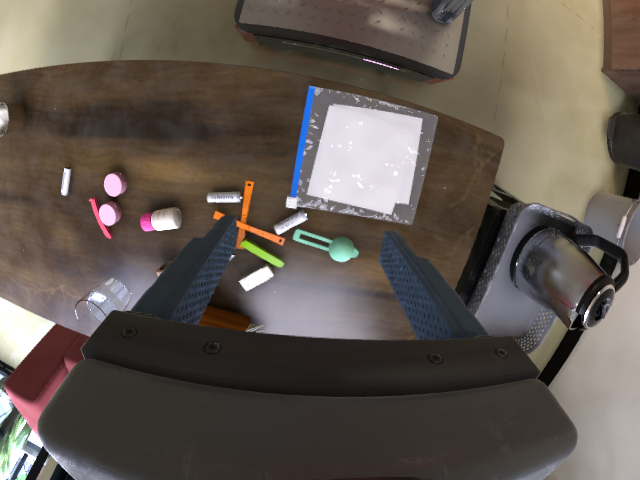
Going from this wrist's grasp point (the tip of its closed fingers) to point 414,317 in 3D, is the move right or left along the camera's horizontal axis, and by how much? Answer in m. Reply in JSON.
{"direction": "right", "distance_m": 0.054}

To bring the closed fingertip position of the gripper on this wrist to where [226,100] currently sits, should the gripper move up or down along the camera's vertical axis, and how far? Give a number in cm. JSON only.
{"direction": "up", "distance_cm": 19.1}

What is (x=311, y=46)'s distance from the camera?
586 millimetres

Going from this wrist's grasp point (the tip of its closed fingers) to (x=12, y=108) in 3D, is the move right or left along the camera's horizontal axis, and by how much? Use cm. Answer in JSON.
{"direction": "left", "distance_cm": 53.0}

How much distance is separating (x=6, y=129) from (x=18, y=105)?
0.055m

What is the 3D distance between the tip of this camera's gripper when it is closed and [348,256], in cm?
24.3

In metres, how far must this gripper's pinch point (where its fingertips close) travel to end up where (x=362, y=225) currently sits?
0.250

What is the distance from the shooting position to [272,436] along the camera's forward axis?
47 mm

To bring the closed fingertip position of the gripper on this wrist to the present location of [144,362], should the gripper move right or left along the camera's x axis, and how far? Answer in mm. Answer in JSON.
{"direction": "left", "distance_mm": 34}

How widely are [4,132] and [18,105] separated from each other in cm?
5.9

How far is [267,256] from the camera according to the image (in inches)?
17.54

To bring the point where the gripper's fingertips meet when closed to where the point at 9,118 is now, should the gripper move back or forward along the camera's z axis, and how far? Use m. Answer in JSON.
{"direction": "forward", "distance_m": 0.073}

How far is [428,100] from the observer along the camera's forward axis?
0.775 metres

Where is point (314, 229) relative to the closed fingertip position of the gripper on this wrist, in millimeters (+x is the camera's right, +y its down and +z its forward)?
(-1, -15, 237)

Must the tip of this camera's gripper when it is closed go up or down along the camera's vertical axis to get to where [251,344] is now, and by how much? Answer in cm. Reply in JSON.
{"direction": "down", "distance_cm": 2.7}

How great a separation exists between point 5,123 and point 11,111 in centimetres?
5.8

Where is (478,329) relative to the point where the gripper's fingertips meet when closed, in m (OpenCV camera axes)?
(0.070, 0.036, -0.104)

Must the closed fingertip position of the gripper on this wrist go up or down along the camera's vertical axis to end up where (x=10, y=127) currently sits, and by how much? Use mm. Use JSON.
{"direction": "up", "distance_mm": 196}

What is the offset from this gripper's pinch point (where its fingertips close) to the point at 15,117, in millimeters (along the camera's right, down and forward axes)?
(-528, -215, 88)

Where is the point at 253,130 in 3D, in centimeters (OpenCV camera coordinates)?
(-9.1, -15.1, 38.6)
